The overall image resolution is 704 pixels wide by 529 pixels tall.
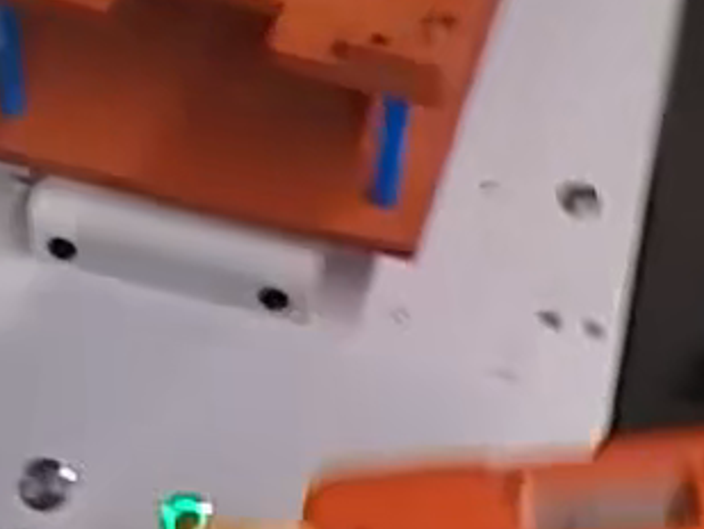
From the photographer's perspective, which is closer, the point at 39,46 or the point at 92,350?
the point at 39,46

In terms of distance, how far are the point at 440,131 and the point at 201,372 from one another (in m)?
0.161

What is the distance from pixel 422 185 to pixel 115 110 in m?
0.122

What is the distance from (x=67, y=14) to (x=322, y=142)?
0.105 metres

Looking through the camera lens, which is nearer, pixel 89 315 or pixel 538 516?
pixel 538 516

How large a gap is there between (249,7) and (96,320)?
16.4cm

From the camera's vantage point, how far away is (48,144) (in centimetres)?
63.1

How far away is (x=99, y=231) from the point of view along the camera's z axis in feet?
2.138

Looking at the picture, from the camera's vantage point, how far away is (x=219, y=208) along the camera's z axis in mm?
634

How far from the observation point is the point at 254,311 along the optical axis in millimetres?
655

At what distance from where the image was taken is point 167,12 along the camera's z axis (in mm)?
583

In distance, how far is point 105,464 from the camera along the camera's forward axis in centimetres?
69.8

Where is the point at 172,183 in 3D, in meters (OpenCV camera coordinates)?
(-0.071, -0.032, 0.632)

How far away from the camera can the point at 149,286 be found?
66.1 centimetres

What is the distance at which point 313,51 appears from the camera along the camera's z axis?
22.31 inches

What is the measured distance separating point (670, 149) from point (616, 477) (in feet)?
3.224

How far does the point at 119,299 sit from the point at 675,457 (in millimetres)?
406

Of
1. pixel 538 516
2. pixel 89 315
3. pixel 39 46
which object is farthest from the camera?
pixel 89 315

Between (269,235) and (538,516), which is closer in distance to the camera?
(538,516)

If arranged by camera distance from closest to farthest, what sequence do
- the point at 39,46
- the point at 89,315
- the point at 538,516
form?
the point at 538,516 → the point at 39,46 → the point at 89,315

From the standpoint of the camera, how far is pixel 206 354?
67.1cm

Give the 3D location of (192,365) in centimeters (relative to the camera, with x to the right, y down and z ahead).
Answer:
(-6.6, 4.2, 67.3)

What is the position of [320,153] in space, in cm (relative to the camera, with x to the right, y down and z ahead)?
(-1.2, -4.2, 60.6)
